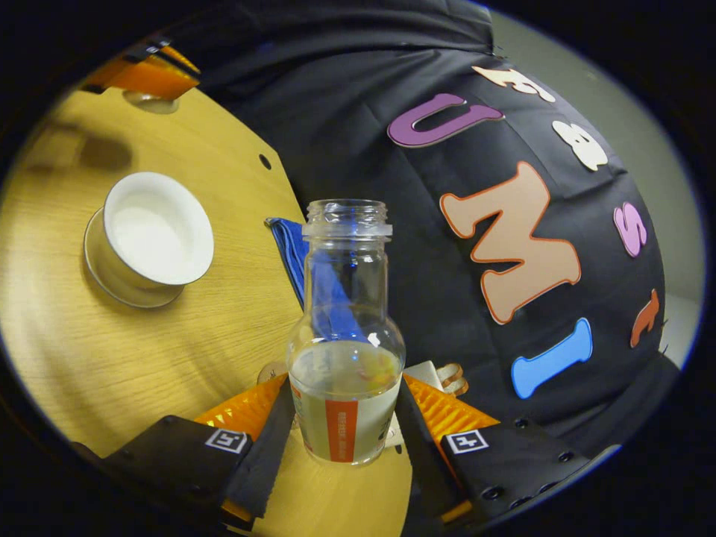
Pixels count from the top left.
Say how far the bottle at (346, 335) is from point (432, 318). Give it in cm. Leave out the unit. 45.9
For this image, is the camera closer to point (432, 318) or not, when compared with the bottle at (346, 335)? no
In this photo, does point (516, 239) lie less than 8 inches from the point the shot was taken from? no
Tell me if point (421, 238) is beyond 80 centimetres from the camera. no
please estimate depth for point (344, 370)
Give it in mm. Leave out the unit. 86
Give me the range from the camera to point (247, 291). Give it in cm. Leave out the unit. 25.7
